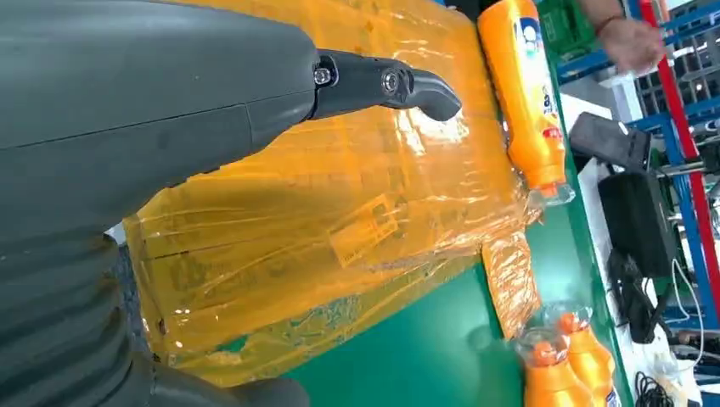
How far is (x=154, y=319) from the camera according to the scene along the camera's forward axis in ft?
0.618

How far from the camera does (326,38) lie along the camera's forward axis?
311 millimetres

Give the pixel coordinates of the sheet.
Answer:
(340,194)

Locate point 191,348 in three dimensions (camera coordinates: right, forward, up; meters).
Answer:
(-0.094, 0.196, -0.077)

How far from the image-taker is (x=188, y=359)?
195 mm

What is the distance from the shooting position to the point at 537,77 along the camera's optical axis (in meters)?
0.482

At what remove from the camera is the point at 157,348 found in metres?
0.190

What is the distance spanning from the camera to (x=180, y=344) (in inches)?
7.59

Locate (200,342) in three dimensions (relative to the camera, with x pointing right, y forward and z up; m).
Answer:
(-0.091, 0.199, -0.075)

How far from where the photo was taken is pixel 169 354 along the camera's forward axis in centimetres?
19.0

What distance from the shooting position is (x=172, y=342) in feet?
0.627
